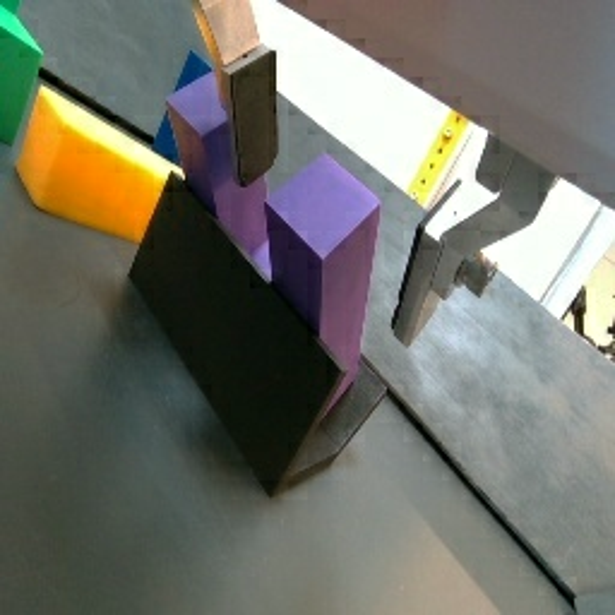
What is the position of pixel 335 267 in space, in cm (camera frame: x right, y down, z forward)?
(1.2, -1.1, 13.1)

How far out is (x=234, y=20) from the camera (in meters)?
0.13

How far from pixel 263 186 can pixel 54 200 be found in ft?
0.35

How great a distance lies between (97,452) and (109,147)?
0.449 ft

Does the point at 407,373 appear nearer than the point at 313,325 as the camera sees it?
No

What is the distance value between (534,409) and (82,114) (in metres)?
0.40

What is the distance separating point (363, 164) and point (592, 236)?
290 mm

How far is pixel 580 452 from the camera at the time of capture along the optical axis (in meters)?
0.33

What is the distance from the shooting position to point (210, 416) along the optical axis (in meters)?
0.16

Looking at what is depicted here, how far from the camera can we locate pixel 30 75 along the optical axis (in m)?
0.21

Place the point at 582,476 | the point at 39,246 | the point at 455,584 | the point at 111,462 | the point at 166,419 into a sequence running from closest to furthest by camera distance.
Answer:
the point at 111,462
the point at 166,419
the point at 39,246
the point at 455,584
the point at 582,476

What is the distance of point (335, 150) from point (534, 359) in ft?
1.02

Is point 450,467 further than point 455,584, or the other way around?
point 450,467

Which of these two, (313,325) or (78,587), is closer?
(78,587)

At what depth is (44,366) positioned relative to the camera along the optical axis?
121 millimetres

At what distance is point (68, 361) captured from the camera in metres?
0.13

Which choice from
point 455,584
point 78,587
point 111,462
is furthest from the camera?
point 455,584

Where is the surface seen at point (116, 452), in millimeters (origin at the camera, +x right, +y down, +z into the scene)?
(-57, 33, 116)

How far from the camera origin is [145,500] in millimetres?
110

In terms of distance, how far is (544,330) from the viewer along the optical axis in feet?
1.31

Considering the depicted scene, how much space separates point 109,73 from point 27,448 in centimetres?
42.1

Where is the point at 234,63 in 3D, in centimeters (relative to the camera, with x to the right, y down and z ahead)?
(-2.4, -6.7, 13.5)

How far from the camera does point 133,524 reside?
0.337 feet
